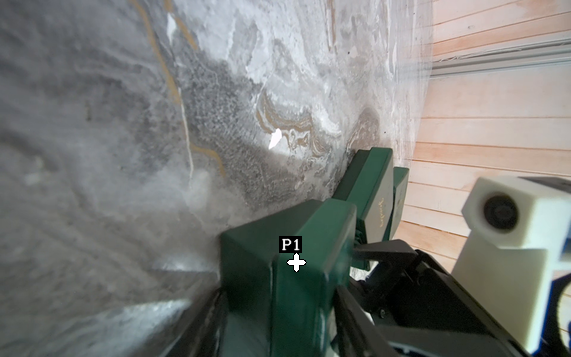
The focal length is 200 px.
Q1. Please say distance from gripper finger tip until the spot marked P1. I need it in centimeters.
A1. 3.1 centimeters

